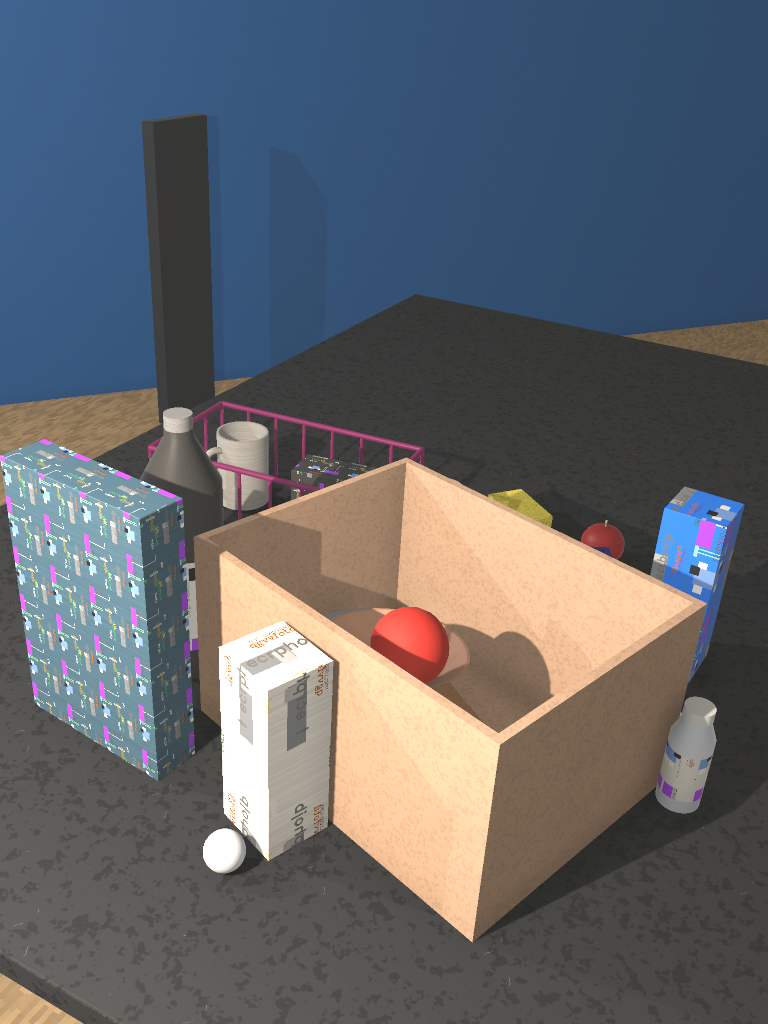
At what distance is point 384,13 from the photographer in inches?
136.31

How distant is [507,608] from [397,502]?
0.184m

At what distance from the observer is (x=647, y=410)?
6.405 ft

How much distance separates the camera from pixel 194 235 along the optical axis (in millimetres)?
3280

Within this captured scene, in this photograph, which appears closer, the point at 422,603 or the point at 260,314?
the point at 422,603

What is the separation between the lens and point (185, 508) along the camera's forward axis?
1052mm

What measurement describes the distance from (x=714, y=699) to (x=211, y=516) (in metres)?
0.615

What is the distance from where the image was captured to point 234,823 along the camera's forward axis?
3.168 feet

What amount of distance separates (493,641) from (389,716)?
1.105 feet

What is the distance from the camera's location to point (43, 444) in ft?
3.240

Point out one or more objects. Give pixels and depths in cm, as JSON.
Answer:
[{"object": "box", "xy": [275, 737], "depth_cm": 86.6}, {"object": "bottle", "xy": [687, 757], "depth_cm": 97.9}]

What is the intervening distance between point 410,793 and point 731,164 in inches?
165.44

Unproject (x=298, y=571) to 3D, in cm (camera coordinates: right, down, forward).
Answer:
(-9.5, 6.6, 112.2)

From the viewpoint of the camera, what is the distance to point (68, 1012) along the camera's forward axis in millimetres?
815

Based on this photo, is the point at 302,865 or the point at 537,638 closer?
the point at 302,865

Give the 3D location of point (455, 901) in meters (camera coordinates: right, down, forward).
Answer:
(0.061, 0.333, 0.864)

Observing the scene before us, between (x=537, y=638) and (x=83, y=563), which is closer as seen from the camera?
(x=83, y=563)

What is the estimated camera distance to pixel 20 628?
1.226m
